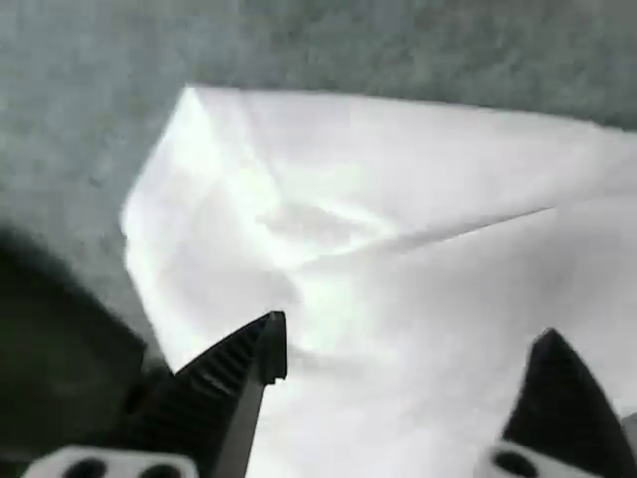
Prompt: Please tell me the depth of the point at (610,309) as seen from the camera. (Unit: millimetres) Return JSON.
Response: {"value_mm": 190}

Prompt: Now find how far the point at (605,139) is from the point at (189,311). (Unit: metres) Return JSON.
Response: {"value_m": 0.175}

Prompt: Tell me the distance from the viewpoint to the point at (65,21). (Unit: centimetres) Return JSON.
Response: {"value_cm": 15.9}

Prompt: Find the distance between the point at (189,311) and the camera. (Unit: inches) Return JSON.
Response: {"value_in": 7.8}

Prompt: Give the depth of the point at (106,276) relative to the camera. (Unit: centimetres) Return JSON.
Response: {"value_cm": 19.3}

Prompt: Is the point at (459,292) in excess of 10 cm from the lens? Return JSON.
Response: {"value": true}

